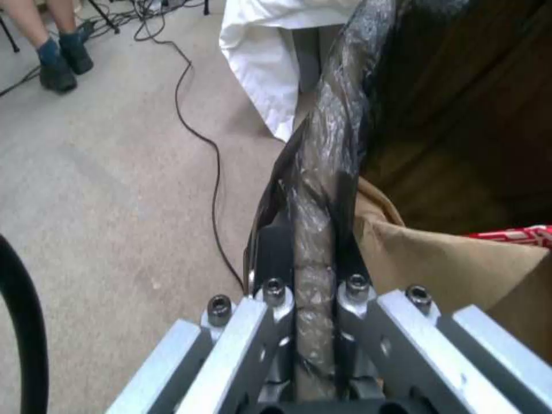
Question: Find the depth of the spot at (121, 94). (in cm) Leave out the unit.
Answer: 119.1

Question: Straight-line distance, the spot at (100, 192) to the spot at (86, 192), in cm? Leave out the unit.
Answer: 4.8

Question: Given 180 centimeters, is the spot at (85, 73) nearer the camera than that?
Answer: yes

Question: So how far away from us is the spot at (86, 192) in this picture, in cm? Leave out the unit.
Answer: 87.7

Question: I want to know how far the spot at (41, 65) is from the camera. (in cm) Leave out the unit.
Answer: 120.8

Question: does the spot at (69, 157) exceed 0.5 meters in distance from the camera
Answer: yes

